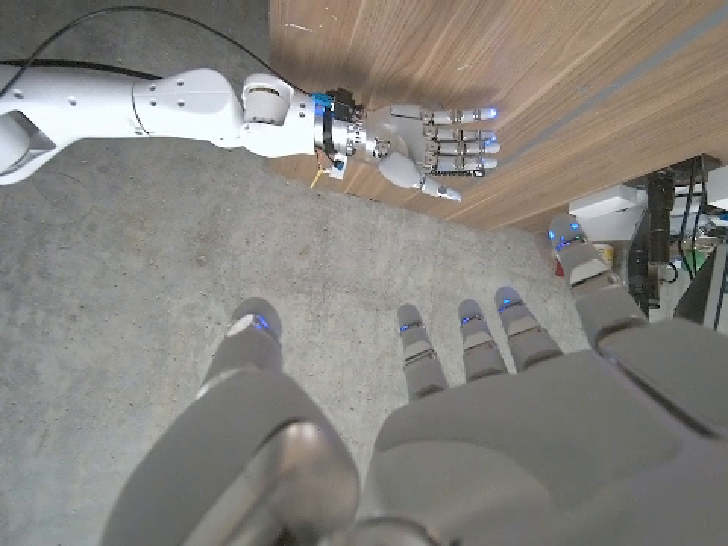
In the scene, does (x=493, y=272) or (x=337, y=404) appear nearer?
(x=337, y=404)

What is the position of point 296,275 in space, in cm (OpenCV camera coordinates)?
(-18.7, 0.8, 97.7)

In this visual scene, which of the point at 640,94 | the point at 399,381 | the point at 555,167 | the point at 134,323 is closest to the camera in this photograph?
the point at 640,94

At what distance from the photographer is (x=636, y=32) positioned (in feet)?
1.255

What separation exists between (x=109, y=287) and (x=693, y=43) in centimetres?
115.8

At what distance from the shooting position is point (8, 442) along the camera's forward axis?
0.788 meters

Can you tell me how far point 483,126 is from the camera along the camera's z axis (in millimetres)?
606

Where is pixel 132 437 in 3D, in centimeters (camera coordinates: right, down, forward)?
(-54.5, 36.2, 84.1)

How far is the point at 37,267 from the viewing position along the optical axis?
2.785ft

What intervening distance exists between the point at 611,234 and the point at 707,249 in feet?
0.895

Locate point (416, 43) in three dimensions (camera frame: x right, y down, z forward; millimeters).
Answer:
(74, -288, 469)

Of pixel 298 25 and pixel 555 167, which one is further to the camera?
pixel 555 167

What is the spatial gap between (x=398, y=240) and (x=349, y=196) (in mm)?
194

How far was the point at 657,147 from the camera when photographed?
56.1 cm

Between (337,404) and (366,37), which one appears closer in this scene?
(366,37)

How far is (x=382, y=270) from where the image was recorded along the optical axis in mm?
1042

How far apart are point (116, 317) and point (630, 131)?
114.3 cm

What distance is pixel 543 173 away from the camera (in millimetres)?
721

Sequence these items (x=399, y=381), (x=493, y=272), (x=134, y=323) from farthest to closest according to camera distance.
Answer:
(x=493, y=272) → (x=399, y=381) → (x=134, y=323)

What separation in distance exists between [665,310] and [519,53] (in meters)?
1.457

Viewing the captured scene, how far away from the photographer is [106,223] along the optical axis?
89.4 cm

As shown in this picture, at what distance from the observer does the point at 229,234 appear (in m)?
0.950

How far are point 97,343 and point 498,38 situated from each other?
999 mm
